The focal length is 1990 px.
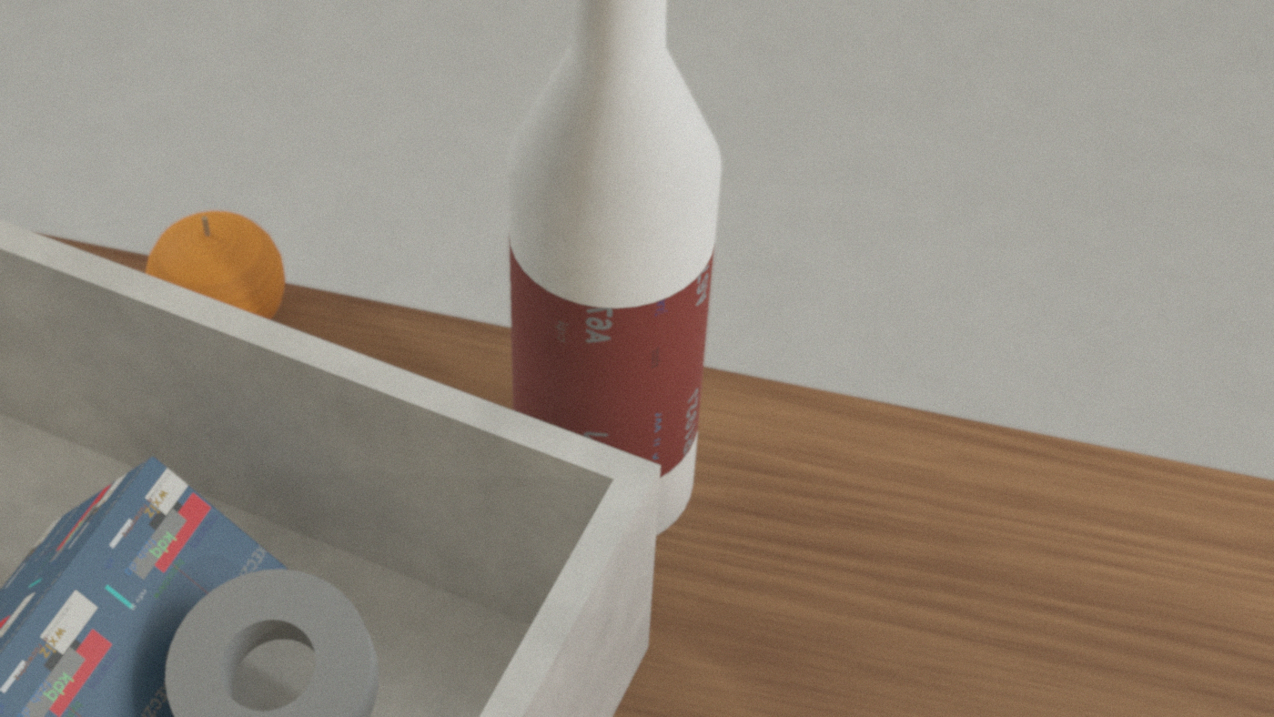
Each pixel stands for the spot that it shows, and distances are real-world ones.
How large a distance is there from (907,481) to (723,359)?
1.27 meters

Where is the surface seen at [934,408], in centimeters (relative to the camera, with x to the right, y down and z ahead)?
(31.1, 5.2, 208.6)

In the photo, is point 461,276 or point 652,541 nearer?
point 652,541

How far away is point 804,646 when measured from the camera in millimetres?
798

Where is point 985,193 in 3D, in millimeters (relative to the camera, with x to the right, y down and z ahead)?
(401, -190, 2294)

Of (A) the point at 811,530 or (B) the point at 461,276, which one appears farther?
(B) the point at 461,276

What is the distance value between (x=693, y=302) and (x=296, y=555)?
0.679ft

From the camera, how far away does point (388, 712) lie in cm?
76.9

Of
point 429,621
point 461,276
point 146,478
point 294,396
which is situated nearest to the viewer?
point 146,478

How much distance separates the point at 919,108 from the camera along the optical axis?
2.38 metres

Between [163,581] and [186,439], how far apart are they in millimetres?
124

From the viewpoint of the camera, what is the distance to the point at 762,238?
88.02 inches

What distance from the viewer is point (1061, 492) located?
852mm

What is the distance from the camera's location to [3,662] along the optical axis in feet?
2.13

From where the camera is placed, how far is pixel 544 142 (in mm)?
681

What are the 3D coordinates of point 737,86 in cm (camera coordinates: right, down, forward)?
(12.1, -32.7, 239.7)

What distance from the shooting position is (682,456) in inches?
31.65

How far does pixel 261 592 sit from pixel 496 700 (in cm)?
9.5

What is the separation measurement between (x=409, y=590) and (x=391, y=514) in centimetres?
4.2

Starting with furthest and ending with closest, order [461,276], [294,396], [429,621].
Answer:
1. [461,276]
2. [429,621]
3. [294,396]

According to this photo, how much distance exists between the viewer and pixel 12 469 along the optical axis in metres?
0.84

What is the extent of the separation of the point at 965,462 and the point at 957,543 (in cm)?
4.3

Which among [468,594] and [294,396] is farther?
[468,594]
